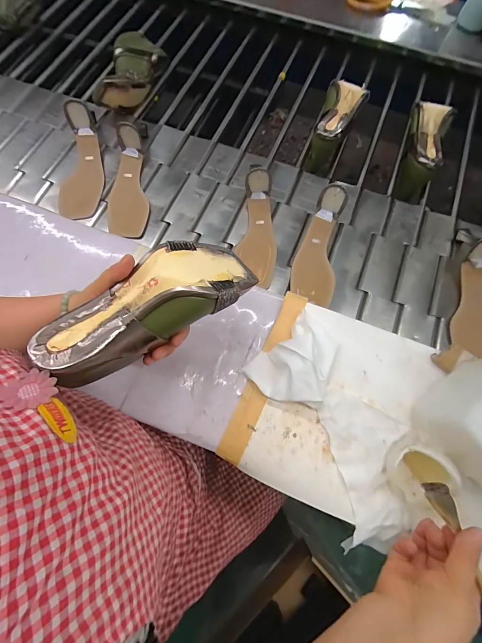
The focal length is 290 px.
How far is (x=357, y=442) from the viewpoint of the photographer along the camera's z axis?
1.267 feet

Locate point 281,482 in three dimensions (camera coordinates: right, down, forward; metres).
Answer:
(0.052, 0.206, 0.374)

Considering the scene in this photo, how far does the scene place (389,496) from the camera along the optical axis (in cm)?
35.7

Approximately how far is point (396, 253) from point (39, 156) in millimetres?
744

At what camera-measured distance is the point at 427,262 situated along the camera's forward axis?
54.5 centimetres

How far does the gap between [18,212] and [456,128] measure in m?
1.041

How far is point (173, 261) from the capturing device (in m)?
0.298

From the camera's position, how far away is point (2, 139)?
621 mm

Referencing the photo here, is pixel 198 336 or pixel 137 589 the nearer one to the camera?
pixel 137 589

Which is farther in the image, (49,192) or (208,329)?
(49,192)

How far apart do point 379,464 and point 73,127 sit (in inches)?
31.42

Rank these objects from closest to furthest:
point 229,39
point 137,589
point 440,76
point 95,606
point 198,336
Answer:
point 95,606
point 137,589
point 198,336
point 440,76
point 229,39

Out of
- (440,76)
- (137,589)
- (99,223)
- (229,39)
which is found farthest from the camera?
(229,39)

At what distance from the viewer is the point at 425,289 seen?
1.709 feet

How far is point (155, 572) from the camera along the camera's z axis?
24.2cm

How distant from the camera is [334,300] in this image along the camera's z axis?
51.1cm

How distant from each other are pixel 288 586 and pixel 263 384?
0.422 meters

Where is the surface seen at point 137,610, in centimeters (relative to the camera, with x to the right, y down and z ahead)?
(-7.5, 20.9, 21.1)

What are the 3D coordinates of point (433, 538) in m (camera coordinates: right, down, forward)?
(0.202, 0.227, 0.305)

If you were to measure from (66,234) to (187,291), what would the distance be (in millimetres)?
346

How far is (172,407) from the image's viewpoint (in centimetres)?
40.7

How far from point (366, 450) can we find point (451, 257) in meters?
0.404

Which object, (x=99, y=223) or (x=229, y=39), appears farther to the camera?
(x=229, y=39)
